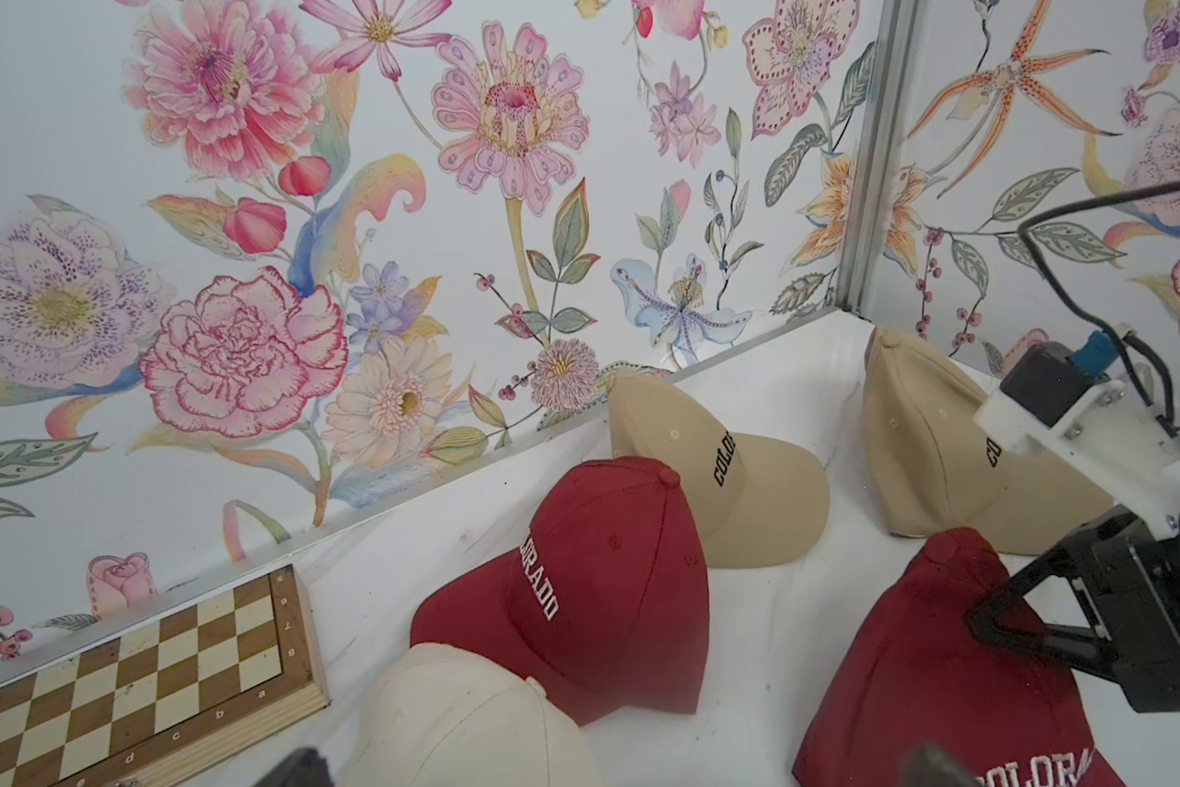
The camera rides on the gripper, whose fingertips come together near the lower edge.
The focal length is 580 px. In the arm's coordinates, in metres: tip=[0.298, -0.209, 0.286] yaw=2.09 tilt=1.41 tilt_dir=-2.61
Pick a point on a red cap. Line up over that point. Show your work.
Red cap: at (583, 611)
Where the gripper would land: below the picture
Offset right in the picture ≈ -0.034 m
Offset up in the picture ≈ 0.201 m
Picture right, in the arm's axes = (cos(yaw), sin(yaw)) = (cos(2.09), sin(2.09)) = (-0.496, 0.868)
Picture up, in the arm's axes = (-sin(yaw), cos(yaw)) = (-0.868, -0.496)
Move = offset right × picture right + offset up × picture up = -0.034 × (-0.496, 0.868) + 0.201 × (-0.868, -0.496) = (-0.158, -0.129) m
Target = tip + move = (0.298, -0.209) + (-0.158, -0.129) = (0.140, -0.338) m
Length of the move = √((-0.158)² + (-0.129)²) = 0.204 m
Lined up before the move (within 0.02 m)? 0.204 ≥ 0.02, so no
